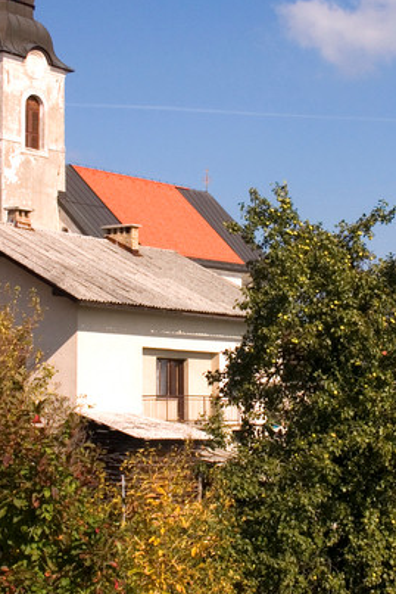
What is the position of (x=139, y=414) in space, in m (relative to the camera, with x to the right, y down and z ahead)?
(-1.30, 2.60, 22.56)

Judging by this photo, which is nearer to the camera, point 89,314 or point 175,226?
point 89,314

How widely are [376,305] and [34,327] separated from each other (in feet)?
32.3

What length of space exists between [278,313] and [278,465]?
2.10 metres

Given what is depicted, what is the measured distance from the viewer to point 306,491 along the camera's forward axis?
13.4 metres

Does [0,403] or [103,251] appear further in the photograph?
[103,251]

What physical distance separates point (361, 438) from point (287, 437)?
144cm

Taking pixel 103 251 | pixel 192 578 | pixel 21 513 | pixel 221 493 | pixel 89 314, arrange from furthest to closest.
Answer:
pixel 103 251 > pixel 89 314 > pixel 221 493 > pixel 192 578 > pixel 21 513

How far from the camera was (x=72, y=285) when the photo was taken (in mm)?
21820

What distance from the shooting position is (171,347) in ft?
80.3

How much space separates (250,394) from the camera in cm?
1508

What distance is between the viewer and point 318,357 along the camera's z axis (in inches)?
574

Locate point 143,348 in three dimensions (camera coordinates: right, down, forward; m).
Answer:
(-1.27, 1.20, 23.70)

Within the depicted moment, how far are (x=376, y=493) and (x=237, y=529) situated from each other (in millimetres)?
1992

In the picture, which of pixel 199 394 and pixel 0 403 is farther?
pixel 199 394

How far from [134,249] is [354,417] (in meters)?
15.7

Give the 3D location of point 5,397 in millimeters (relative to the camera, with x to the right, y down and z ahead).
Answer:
(-1690, 876, 8987)

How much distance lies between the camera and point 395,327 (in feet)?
46.5

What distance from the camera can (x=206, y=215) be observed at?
156ft

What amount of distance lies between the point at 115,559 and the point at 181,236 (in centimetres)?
3605

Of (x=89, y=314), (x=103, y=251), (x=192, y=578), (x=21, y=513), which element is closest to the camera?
(x=21, y=513)

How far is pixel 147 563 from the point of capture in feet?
29.4

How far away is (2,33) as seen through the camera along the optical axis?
140ft
